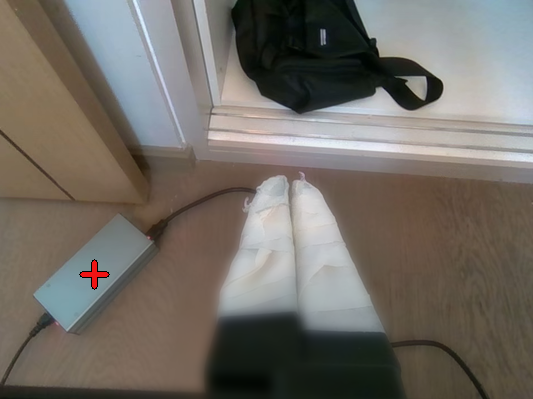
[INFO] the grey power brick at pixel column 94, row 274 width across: 113 millimeters
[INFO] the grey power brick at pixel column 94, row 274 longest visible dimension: 219 millimeters
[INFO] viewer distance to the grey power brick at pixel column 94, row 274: 685 millimeters
